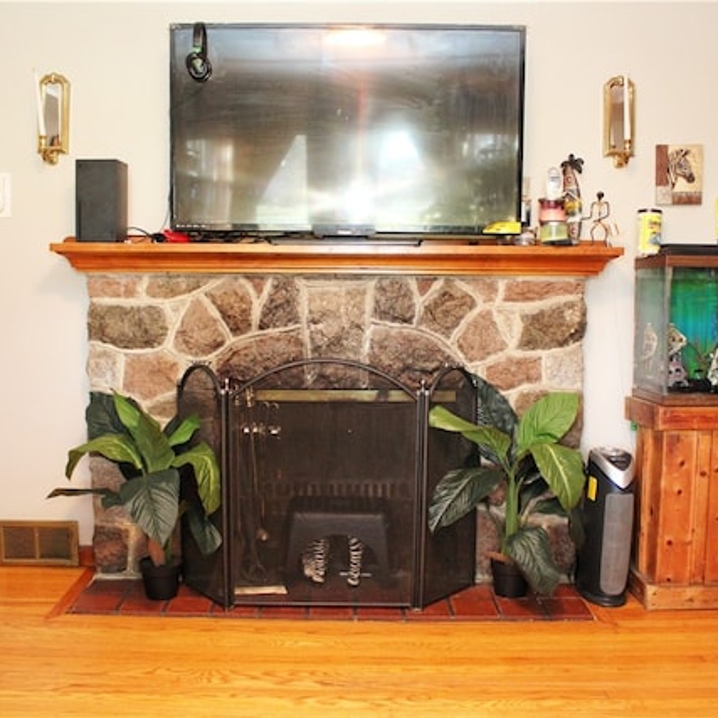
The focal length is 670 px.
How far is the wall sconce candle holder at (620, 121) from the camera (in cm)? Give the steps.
Edge pixels: (619, 74), (618, 168)
Actual span ≈ 34.5 cm
Span in the image = √((619 - 618)² + (168 - 74)²) = 94 px
Depth = focal length · actual span / span in the image = 670 · 34.5 / 94 = 245.9 cm
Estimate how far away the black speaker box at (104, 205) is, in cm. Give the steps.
Edge pixels: (101, 159), (101, 242)
Actual span ≈ 29.6 cm
Span in the image = 242 - 159 = 83 px
Depth = focal length · actual span / span in the image = 670 · 29.6 / 83 = 238.9 cm
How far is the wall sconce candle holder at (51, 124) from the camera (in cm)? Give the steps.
Edge pixels: (53, 72), (53, 164)
Actual span ≈ 34.3 cm
Span in the image = 164 - 72 = 92 px
Depth = focal length · actual span / span in the image = 670 · 34.3 / 92 = 249.8 cm
